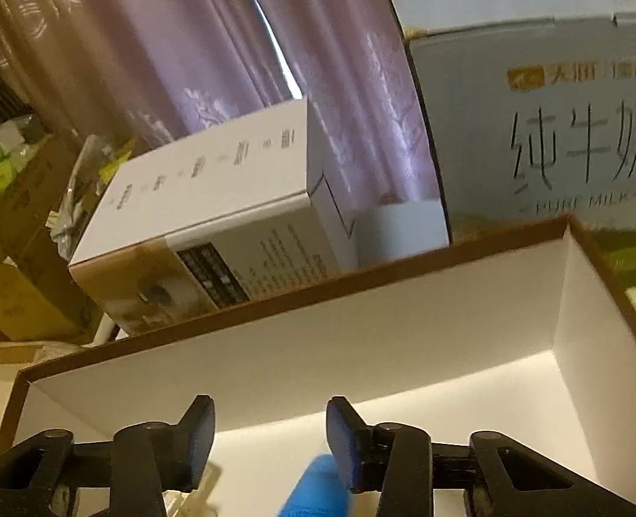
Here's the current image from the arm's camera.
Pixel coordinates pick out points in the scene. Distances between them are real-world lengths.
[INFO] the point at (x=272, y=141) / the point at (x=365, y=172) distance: 1.120 m
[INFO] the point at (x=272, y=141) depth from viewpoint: 0.292 m
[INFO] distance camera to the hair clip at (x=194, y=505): 0.251 m
